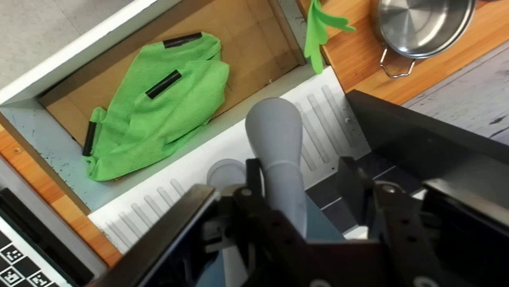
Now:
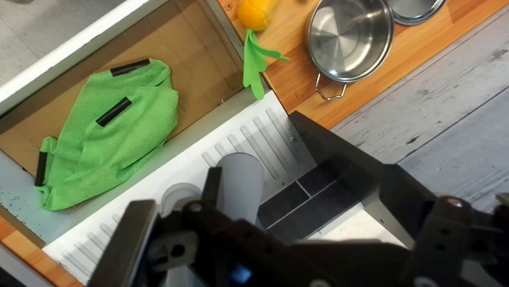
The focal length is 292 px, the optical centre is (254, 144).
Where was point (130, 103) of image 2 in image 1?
[180, 76]
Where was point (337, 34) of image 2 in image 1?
[407, 7]
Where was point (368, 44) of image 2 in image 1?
[441, 18]
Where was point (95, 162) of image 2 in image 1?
[141, 135]
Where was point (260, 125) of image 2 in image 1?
[315, 103]
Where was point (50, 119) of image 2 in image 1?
[101, 90]
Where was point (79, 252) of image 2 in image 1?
[122, 223]
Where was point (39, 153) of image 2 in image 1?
[89, 123]
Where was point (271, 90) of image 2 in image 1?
[329, 66]
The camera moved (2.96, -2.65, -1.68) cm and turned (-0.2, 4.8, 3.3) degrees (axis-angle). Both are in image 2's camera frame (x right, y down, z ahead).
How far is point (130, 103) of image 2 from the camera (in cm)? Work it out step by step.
In image 1: (180, 76)
Lens distortion: small
Without the rotation = (180, 76) rotated by (0.2, -4.8, -3.3) degrees = (149, 78)
Parallax in y = 78 - 103 = -25 px
Pixels from centre = 78 - 144 = -66 px
Depth = (focal length * move down - pixels from centre * move ahead) / parallax = (292 * (-2.65) - (-66) * (-1.68)) / (-25) = (-773.8 - 110.88) / (-25) = -884.68 / (-25) = 35.4 cm
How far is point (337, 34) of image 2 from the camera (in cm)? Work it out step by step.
In image 1: (407, 7)
Lens distortion: small
Without the rotation = (407, 7) rotated by (0.2, -4.8, -3.3) degrees = (370, 3)
Parallax in x = 370 - 337 = 33 px
Pixels from centre = 370 - 254 = 116 px
Depth = (focal length * move right - pixels from centre * move ahead) / parallax = (292 * 2.96 - 116 * (-1.68)) / 33 = (864.32 - (-194.88)) / 33 = 1059.2 / 33 = 32.1 cm
